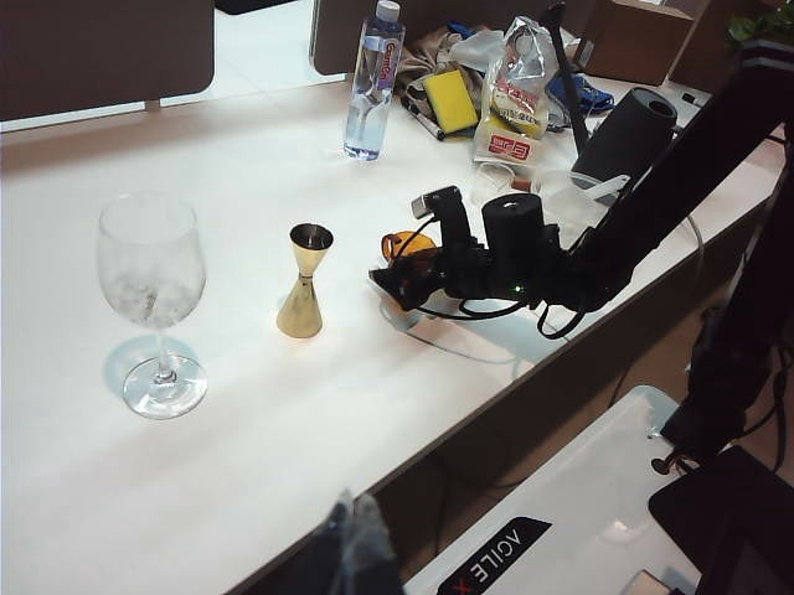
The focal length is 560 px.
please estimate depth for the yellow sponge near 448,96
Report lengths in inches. 41 inches.
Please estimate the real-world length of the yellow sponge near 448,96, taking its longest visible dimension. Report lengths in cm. 10 centimeters.
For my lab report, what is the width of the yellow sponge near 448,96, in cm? 7 centimeters.
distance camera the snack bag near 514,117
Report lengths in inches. 39 inches.
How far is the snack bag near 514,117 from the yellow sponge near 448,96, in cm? 13 centimeters.
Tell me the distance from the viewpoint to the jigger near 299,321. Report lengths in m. 0.62 meters.
